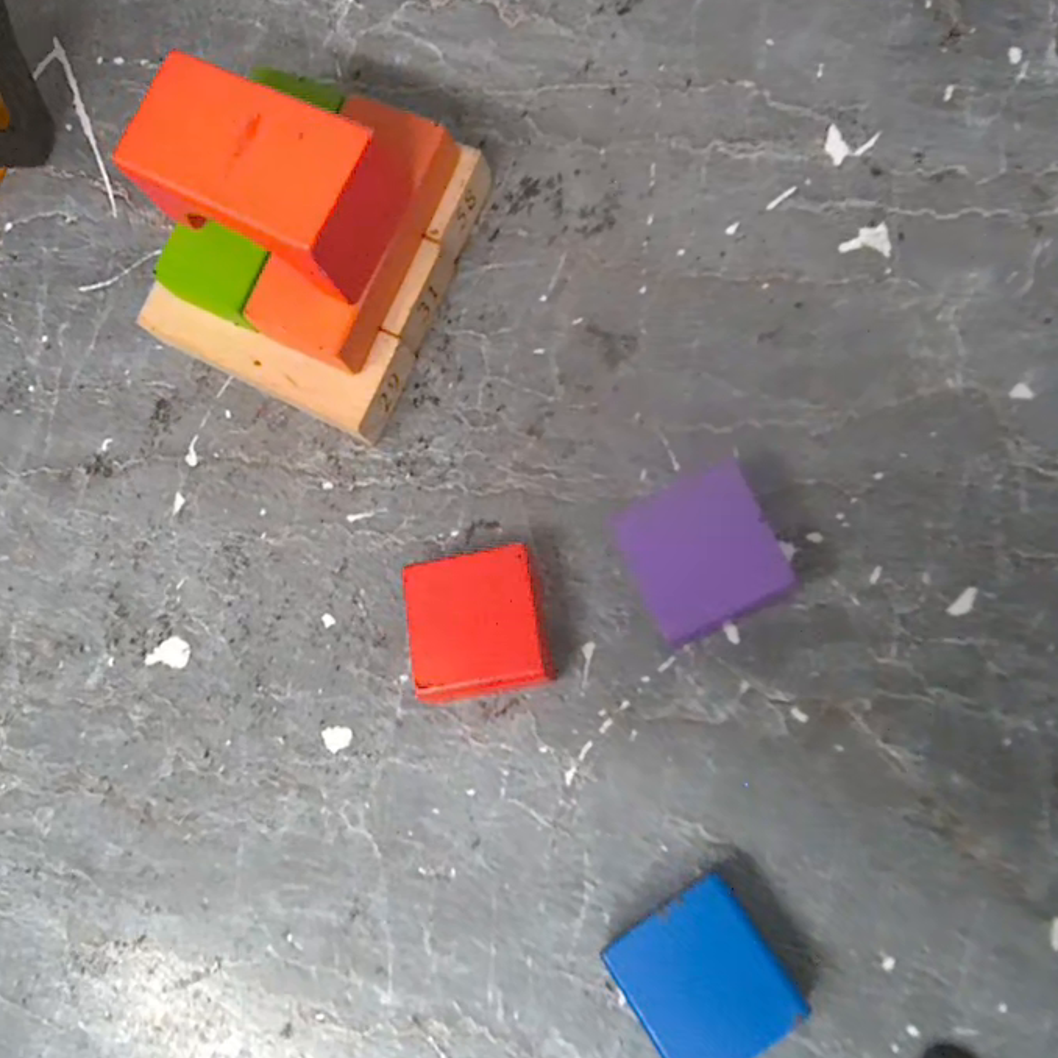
**Question:** Going by the photo, to move the blue cube located at x=696, y=972 to where the red cube located at x=478, y=634 is, would you go right or left?
**Answer:** left

**Question:** Where is the purple cube located at x=707, y=556 relative to the red cube located at x=478, y=634 in the image, left or right?
**Answer:** right

**Question:** Is the blue cube located at x=696, y=972 located up or down from the red cube located at x=478, y=634, as seen in the picture?
**Answer:** down

**Question:** which way does the purple cube located at x=707, y=556 move in the image to get to the blue cube located at x=696, y=972, up or down?
**Answer:** down

**Question:** Looking at the gripper camera image, is the purple cube located at x=707, y=556 narrower than 15mm? (yes/no)
**Answer:** no

